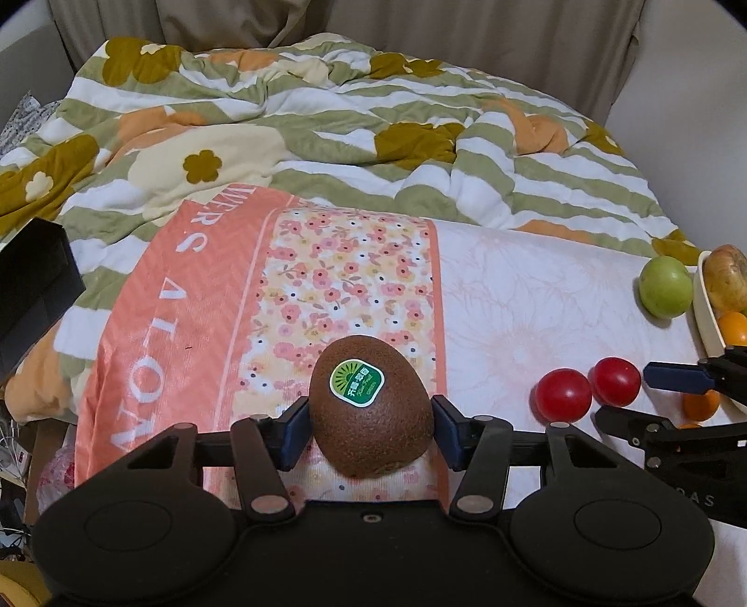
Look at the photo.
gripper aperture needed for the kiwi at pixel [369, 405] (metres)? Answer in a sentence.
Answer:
The true width of the kiwi at pixel [369, 405] is 0.048 m.
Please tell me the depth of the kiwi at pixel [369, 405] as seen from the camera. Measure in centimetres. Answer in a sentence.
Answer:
From the lens, the kiwi at pixel [369, 405] is about 13.1 cm away.
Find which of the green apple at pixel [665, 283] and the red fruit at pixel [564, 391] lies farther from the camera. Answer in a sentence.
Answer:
Of the green apple at pixel [665, 283] and the red fruit at pixel [564, 391], the camera is farther from the green apple.
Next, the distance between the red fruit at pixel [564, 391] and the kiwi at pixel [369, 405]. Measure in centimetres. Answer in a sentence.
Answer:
The vector from the red fruit at pixel [564, 391] to the kiwi at pixel [369, 405] has a length of 10.7 cm.
